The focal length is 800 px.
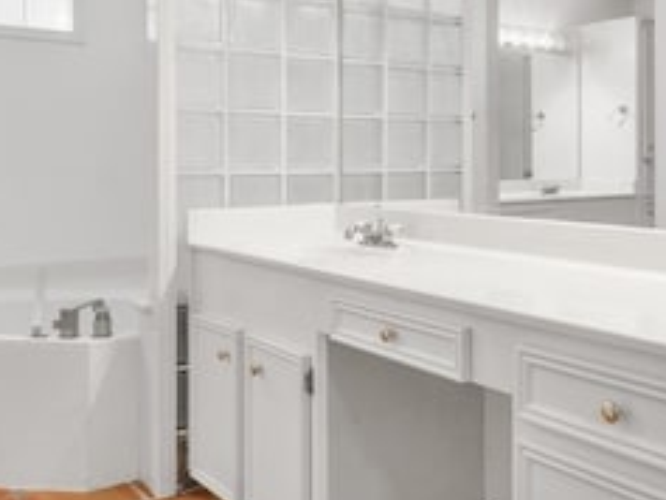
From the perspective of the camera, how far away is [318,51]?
9.11 ft

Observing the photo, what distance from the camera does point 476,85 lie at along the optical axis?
6.98 ft

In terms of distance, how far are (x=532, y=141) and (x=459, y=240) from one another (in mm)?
379

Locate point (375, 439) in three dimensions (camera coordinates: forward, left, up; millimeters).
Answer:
(2019, -118, -458)

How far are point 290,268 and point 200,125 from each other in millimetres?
821

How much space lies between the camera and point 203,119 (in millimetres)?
2635

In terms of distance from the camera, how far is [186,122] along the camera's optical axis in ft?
8.57

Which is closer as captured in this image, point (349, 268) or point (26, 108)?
point (349, 268)

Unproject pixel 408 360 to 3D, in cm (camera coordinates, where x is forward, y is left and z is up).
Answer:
(162, -16, -22)

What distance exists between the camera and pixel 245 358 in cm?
227

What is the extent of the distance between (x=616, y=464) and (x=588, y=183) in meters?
0.83

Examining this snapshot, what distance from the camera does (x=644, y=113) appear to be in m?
1.64

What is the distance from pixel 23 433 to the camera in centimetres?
276

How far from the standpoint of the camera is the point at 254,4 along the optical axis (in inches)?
105

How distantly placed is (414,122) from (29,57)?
2308 millimetres

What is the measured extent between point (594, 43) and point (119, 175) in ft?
9.82

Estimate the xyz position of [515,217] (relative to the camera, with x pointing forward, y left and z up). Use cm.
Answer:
(204, -49, 9)

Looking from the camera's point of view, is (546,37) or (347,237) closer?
(546,37)

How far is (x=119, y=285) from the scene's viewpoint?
4.10 meters

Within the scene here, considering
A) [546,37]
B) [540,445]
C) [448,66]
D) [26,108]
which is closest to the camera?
[540,445]

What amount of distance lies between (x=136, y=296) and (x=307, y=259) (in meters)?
1.89

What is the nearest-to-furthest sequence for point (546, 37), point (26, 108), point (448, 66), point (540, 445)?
point (540, 445) → point (546, 37) → point (448, 66) → point (26, 108)

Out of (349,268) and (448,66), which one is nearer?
(349,268)
